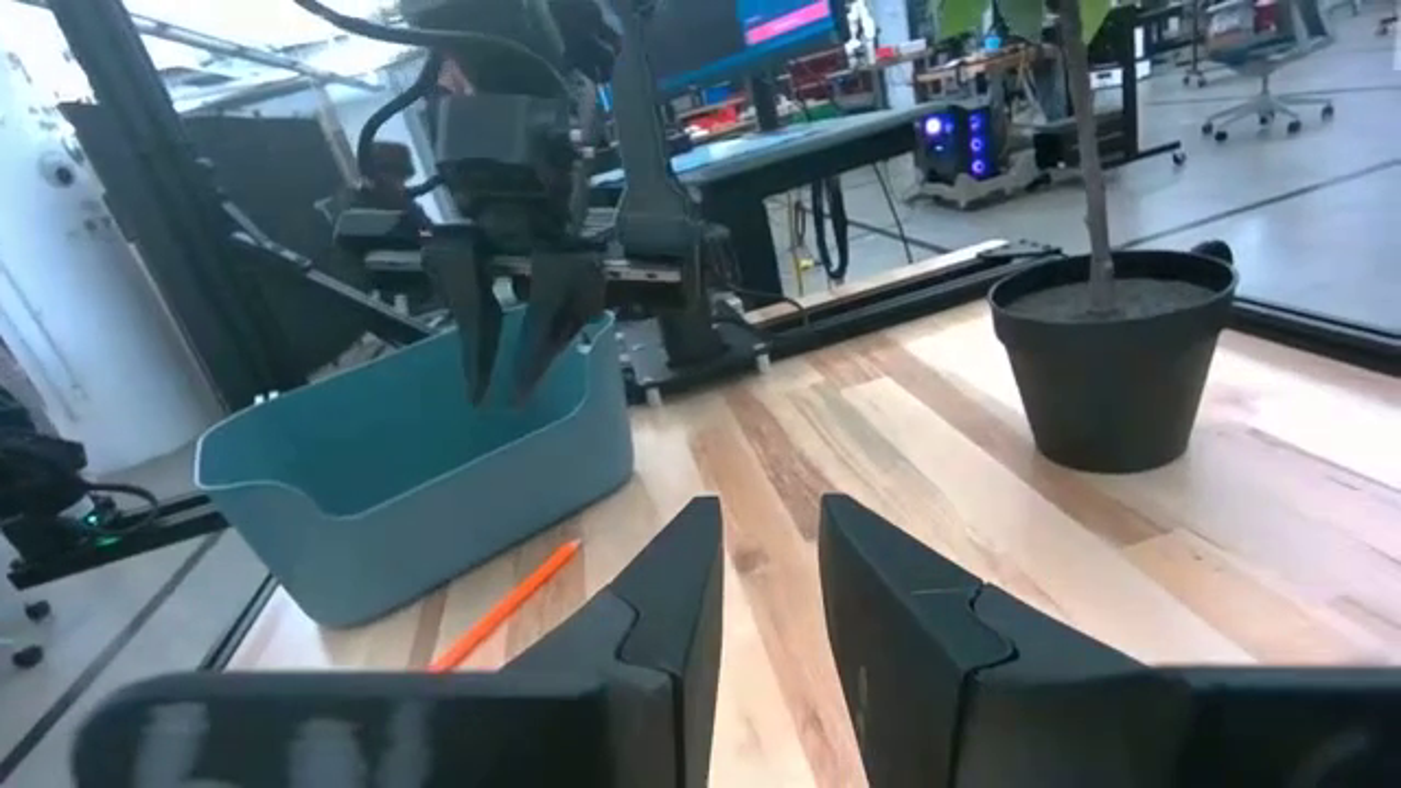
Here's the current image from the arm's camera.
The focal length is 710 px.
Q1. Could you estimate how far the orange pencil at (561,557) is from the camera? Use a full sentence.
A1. Along the camera's viewing axis, the orange pencil at (561,557) is 45.7 cm out.

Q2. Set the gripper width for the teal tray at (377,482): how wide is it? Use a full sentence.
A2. The real-world width of the teal tray at (377,482) is close to 24.3 cm.

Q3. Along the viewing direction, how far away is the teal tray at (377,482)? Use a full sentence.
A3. From where the picture was taken, the teal tray at (377,482) is about 56.9 cm away.

